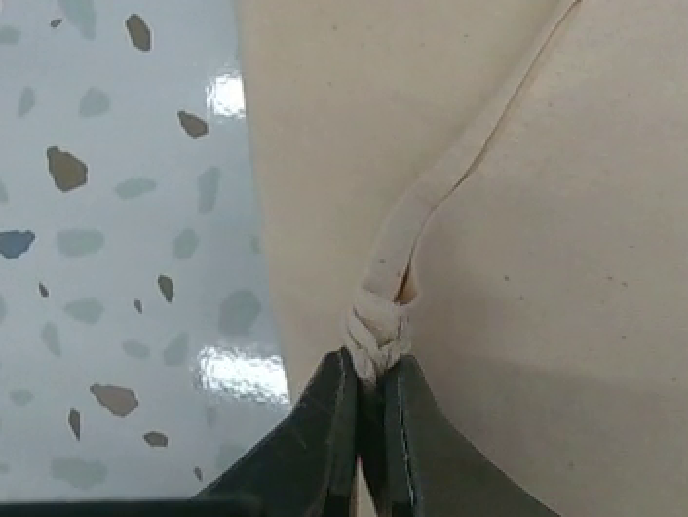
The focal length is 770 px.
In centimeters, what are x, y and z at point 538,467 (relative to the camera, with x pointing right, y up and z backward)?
(5.4, -5.8, -20.8)

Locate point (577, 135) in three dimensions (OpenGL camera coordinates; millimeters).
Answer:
(63, 33, -206)

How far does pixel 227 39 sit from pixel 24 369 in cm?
15.4

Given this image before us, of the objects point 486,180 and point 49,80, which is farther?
point 49,80

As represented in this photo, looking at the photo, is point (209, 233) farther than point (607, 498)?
Yes

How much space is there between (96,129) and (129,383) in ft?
0.31

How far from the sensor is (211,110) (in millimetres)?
269

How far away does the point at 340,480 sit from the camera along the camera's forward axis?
88 millimetres

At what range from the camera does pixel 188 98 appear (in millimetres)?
272

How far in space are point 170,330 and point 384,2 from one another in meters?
0.14

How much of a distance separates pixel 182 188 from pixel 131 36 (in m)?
0.06

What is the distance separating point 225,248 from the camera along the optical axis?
0.27 meters

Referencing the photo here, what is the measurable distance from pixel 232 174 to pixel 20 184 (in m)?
0.09

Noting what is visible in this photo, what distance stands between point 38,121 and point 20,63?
0.02 m

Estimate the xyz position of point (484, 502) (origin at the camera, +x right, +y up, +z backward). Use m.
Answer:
(0.015, -0.026, -0.079)

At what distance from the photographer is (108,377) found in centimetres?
29.7

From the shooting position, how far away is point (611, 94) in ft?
0.67

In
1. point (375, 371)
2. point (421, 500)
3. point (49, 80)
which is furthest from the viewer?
point (49, 80)

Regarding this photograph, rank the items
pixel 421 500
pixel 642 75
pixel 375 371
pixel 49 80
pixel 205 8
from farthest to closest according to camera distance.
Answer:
pixel 49 80
pixel 205 8
pixel 642 75
pixel 375 371
pixel 421 500

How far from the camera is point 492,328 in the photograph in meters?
0.21

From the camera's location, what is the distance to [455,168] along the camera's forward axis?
212mm

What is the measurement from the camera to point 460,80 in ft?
0.71

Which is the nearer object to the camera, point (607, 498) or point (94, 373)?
point (607, 498)
